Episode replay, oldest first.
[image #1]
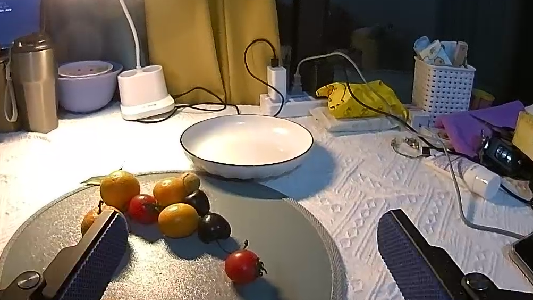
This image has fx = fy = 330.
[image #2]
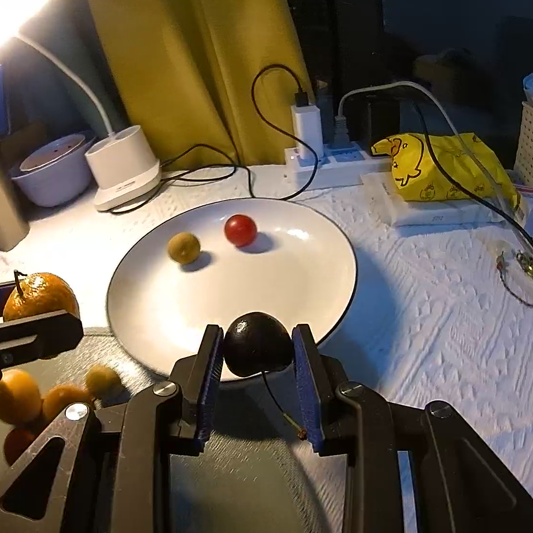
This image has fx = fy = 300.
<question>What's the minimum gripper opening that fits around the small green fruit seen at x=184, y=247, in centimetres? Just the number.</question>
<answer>2.8</answer>
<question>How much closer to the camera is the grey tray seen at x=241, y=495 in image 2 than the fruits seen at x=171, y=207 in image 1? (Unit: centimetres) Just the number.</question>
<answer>17.2</answer>
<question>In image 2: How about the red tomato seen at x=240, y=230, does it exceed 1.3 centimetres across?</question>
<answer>Yes.</answer>
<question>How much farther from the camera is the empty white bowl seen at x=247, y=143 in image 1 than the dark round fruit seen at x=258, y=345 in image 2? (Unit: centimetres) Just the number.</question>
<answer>36.7</answer>
